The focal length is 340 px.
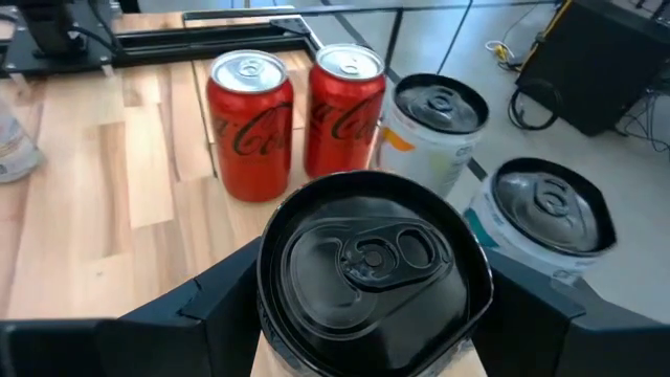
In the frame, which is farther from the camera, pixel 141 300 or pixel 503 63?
pixel 503 63

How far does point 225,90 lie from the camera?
0.23m

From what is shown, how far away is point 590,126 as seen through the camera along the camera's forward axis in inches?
76.48

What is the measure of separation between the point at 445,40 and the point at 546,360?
2.92 meters

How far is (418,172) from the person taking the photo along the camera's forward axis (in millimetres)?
192

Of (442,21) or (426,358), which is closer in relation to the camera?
(426,358)

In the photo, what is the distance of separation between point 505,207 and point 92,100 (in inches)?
20.59

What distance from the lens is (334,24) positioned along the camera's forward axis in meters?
2.55

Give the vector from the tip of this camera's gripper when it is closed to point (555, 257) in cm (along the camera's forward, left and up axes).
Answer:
(2.4, -7.7, -0.8)

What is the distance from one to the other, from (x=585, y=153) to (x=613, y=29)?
2.068 feet

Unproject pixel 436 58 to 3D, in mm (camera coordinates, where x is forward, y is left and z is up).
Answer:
(2397, -735, 935)

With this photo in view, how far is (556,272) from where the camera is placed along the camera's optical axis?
136mm

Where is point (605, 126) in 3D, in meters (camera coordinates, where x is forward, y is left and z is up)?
(1.905, -1.551, 0.363)

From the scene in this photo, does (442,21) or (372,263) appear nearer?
(372,263)

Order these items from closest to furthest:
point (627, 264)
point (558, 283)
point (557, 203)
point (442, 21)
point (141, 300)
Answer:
point (558, 283), point (557, 203), point (141, 300), point (627, 264), point (442, 21)

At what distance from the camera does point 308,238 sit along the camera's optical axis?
89 mm

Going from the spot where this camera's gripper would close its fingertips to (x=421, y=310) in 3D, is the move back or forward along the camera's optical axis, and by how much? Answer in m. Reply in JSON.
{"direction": "back", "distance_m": 0.028}

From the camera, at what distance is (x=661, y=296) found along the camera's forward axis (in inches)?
52.41

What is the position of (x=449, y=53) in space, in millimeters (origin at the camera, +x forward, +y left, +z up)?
(2468, -857, 995)

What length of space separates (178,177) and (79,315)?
164 millimetres

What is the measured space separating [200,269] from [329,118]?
0.18 m

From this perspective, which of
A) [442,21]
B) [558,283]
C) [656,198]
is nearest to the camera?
[558,283]

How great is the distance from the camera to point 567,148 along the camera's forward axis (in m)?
1.89

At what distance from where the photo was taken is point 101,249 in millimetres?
320

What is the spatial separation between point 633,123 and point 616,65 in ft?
1.78

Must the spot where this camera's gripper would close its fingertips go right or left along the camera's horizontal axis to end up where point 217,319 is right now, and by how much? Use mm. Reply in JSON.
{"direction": "left", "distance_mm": 33}

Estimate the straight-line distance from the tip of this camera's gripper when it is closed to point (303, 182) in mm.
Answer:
233
